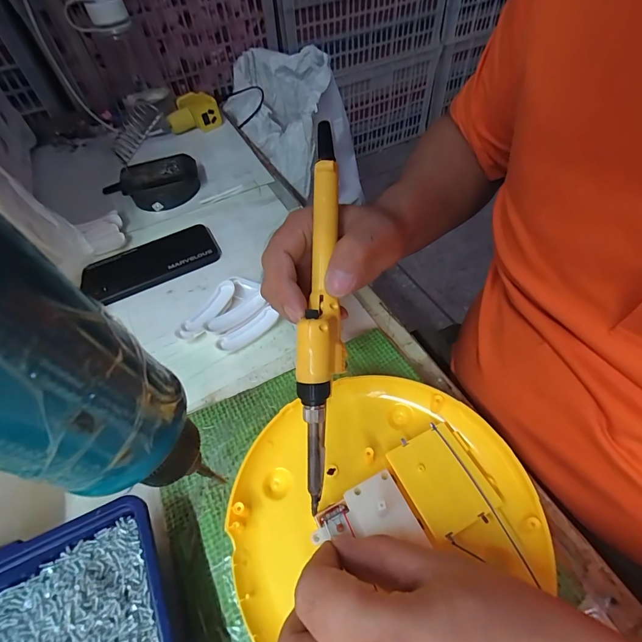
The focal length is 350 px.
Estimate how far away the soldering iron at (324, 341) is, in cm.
21.1
